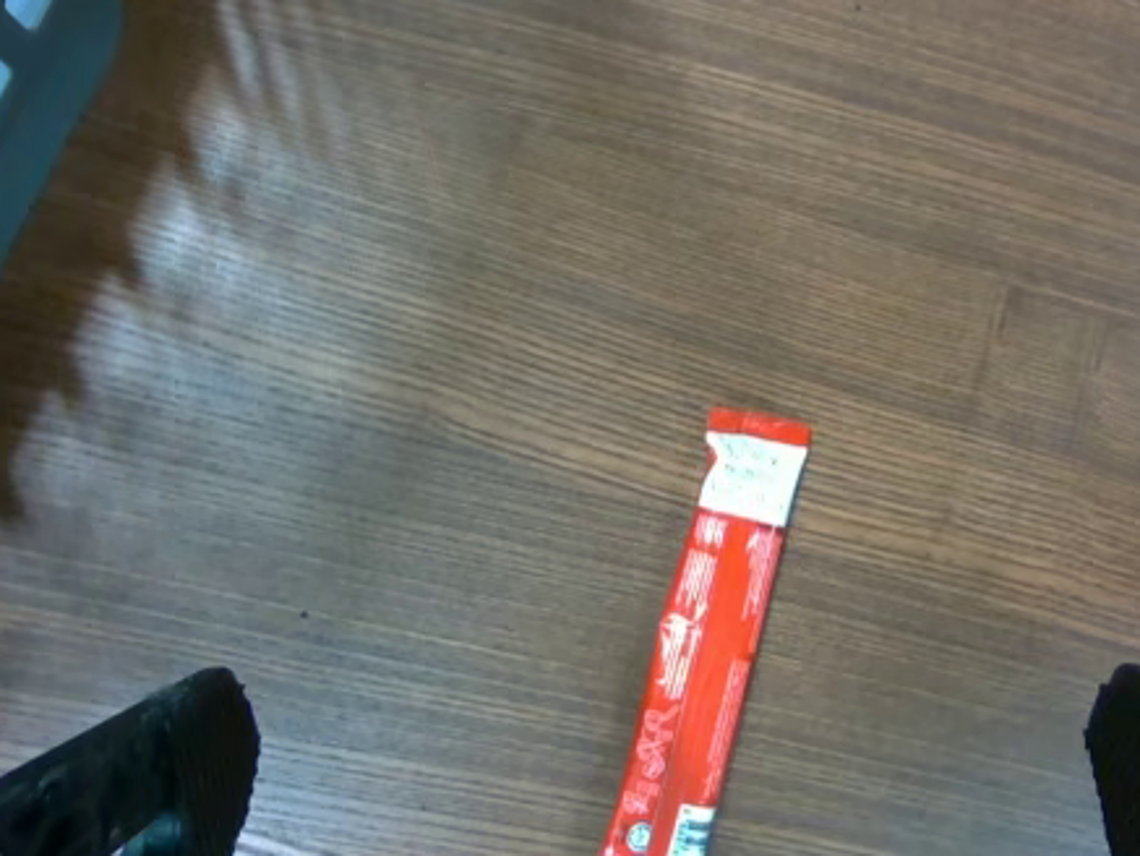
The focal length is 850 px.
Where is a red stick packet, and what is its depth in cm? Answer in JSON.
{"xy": [656, 844], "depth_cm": 23.9}
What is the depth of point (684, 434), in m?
0.260
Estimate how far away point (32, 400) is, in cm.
23.7
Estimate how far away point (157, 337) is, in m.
0.242
